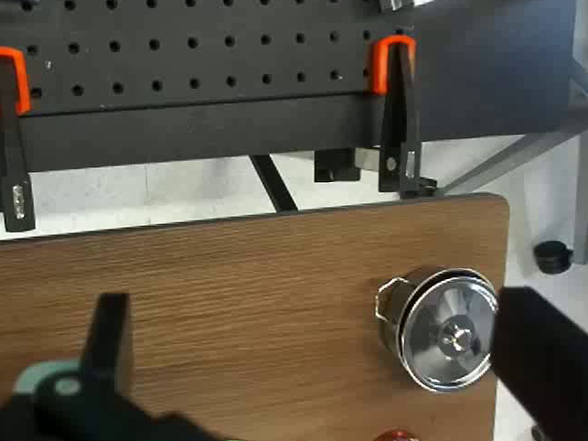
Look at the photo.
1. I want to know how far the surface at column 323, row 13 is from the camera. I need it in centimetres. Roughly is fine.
48 cm.
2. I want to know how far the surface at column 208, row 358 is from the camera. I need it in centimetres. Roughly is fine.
51 cm.
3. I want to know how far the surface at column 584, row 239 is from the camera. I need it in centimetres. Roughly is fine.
140 cm.
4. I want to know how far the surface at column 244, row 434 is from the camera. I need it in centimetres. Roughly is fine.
53 cm.
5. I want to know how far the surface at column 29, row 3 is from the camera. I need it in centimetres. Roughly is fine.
40 cm.
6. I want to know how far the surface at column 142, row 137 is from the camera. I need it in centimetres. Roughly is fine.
45 cm.
